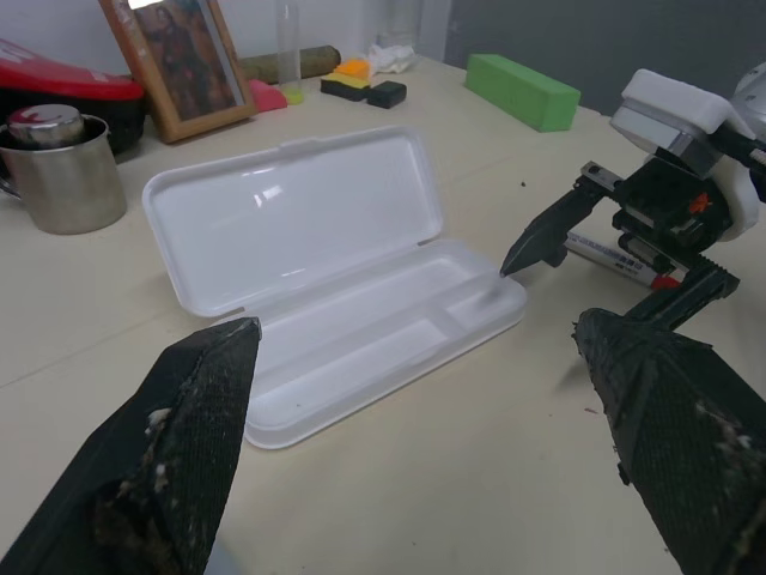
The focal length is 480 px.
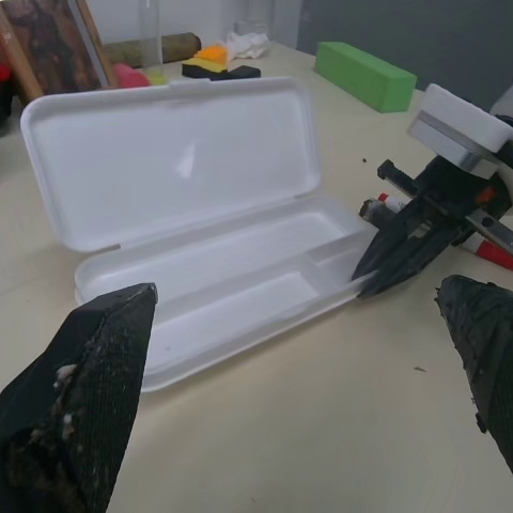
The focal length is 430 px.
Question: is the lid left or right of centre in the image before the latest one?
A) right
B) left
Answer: B

